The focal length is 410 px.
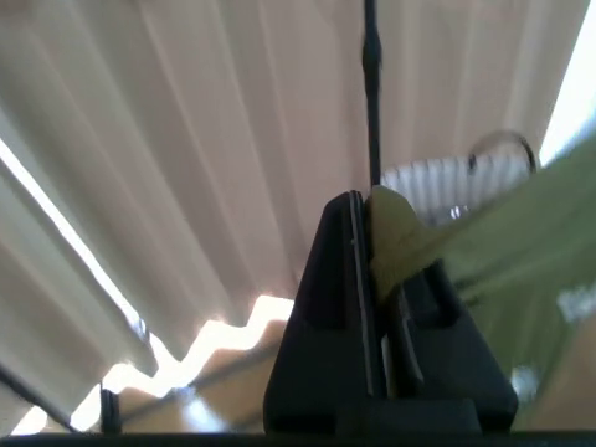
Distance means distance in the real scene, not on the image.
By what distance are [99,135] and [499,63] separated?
3.059 feet

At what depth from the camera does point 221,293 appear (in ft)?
3.542

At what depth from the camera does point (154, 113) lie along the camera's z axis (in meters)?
0.745

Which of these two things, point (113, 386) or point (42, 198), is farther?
point (113, 386)

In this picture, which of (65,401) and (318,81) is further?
(65,401)

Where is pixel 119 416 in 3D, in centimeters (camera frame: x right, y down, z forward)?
(-45.6, 49.7, 109.1)

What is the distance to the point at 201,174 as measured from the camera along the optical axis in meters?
0.870

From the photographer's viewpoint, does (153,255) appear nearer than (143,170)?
No

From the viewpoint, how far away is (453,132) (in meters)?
1.084

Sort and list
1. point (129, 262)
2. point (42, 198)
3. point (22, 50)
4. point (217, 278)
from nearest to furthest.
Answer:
1. point (22, 50)
2. point (42, 198)
3. point (129, 262)
4. point (217, 278)

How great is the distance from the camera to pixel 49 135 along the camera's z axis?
27.52 inches

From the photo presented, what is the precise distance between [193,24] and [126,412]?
0.957 metres

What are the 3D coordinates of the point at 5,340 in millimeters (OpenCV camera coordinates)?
(-604, 244, 901)

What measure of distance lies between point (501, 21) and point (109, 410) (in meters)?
1.371

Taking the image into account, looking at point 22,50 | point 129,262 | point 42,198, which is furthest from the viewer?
point 129,262

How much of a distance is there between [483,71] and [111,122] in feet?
2.812

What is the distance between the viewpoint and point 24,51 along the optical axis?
63.8 cm

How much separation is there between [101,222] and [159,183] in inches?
5.50

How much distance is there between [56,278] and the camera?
88.3 centimetres

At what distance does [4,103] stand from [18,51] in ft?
0.259

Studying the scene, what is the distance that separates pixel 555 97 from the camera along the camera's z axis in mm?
1184

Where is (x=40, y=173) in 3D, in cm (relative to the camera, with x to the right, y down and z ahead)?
(-42.4, -8.3, 71.3)

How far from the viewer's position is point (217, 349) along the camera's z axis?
46.65 inches
